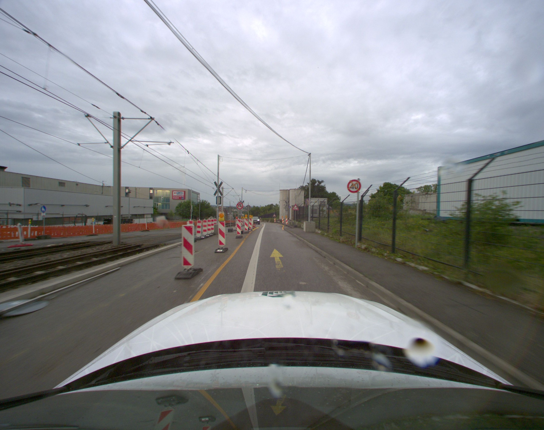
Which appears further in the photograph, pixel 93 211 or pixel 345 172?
pixel 93 211

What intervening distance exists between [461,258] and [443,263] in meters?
0.76

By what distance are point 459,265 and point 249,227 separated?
1797cm

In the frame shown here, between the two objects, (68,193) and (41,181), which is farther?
(41,181)

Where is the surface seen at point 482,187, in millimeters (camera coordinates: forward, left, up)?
(8848, -8969, 1116)

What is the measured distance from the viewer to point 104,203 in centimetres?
4488

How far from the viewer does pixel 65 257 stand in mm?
7706

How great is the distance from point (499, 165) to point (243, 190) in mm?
31901

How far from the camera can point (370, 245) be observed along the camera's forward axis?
823 centimetres

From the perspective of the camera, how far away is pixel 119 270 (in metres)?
5.60

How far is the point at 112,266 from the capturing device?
5.85 metres

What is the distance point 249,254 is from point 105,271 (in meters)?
4.35

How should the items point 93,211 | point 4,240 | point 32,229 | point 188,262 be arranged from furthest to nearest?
point 93,211 > point 32,229 > point 4,240 > point 188,262

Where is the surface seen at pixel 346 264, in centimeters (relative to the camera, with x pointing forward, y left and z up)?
(570, -198, -141)

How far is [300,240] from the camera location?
1219cm

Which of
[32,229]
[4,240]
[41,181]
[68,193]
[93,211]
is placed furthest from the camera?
[41,181]

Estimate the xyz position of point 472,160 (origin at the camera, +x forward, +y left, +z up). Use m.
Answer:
(9.27, -8.96, 2.38)

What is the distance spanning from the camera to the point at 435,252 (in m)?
5.80

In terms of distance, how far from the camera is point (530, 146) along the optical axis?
23.6 feet

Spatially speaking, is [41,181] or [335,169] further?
[41,181]

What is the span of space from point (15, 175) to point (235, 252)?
59305 millimetres

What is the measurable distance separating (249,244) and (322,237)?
4942mm

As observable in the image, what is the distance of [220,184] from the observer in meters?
17.6
